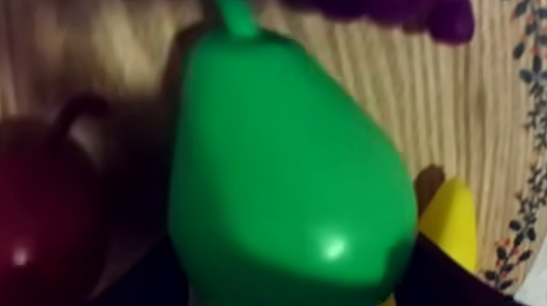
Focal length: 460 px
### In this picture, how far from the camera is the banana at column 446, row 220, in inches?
6.1 inches

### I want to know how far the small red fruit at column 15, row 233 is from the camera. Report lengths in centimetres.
9.6 centimetres

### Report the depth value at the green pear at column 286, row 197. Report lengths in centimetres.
9.7 centimetres

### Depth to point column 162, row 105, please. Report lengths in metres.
0.142 metres

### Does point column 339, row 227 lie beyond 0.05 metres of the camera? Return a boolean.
true

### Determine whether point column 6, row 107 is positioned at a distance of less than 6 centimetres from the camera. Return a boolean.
false

